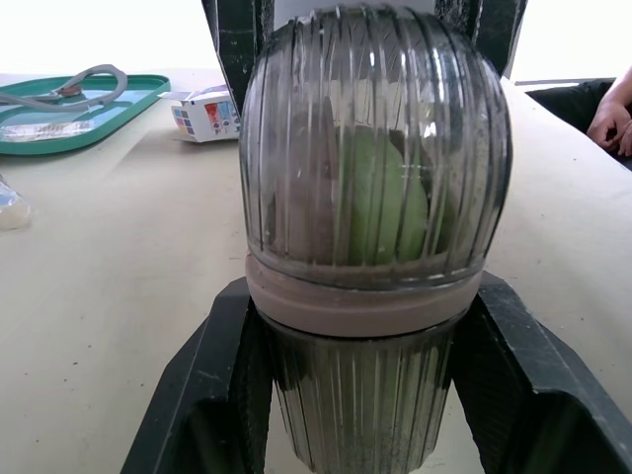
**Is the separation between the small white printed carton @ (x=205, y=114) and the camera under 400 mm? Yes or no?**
Yes.

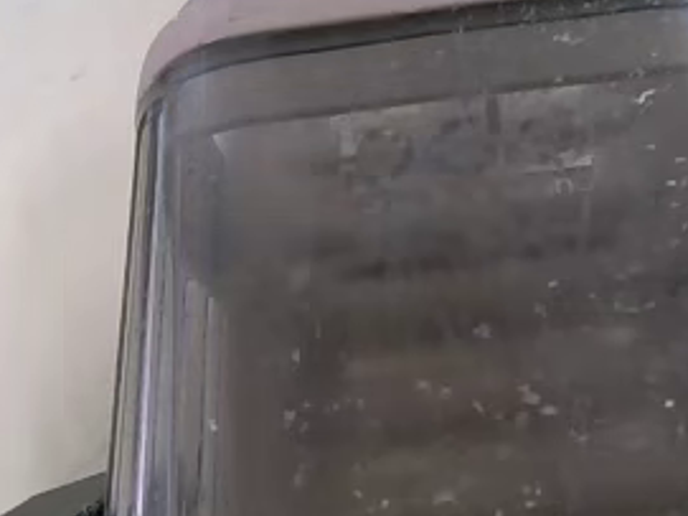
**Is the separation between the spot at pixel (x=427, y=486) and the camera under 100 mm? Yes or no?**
Yes.

